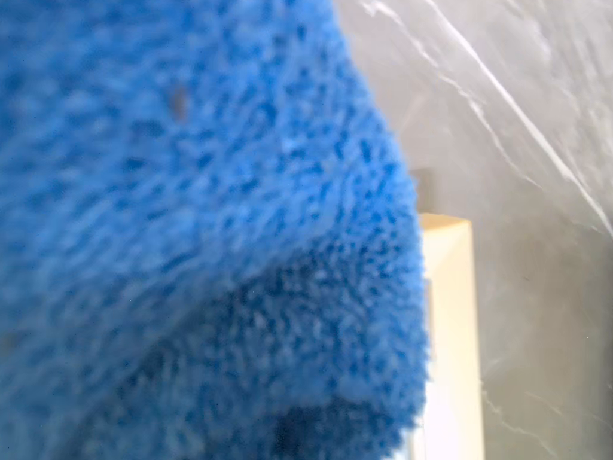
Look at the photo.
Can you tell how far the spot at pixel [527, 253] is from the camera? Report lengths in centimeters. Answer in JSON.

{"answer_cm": 19.8}

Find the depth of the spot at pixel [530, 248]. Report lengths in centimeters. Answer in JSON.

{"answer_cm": 19.9}

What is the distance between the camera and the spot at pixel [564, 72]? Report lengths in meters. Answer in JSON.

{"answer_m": 0.203}

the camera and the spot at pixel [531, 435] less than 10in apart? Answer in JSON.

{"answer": true}

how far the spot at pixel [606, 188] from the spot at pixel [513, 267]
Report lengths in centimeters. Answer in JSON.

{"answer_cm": 8.6}

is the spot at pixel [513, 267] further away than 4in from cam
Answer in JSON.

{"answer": true}

